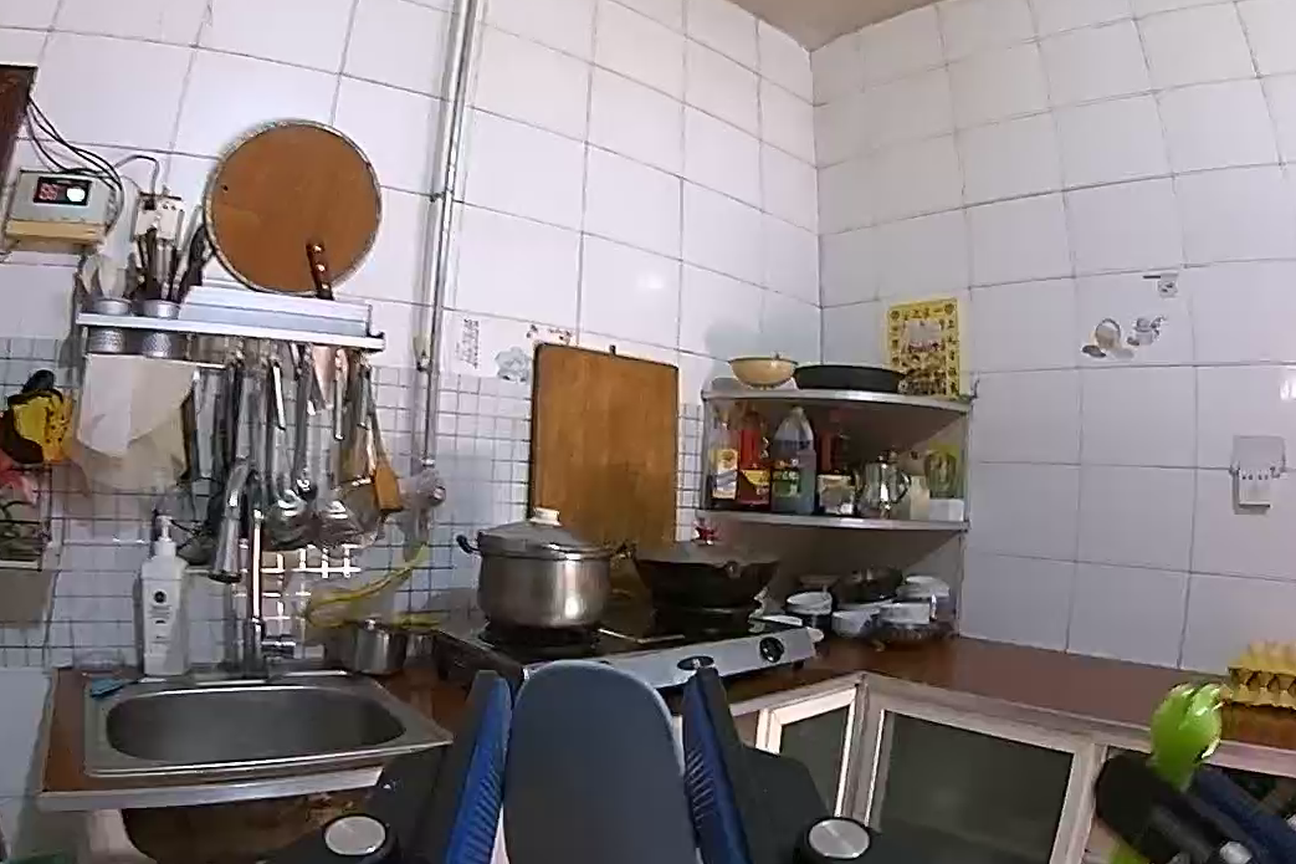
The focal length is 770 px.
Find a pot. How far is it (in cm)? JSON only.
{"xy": [542, 574], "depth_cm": 132.0}
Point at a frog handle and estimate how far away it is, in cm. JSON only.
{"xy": [1184, 720], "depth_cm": 13.3}
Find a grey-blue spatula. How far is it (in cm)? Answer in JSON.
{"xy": [603, 836], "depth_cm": 10.6}
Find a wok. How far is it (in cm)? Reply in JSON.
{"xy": [706, 574], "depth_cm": 152.4}
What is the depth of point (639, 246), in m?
1.933
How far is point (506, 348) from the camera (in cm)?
171.1
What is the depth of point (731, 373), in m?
2.150
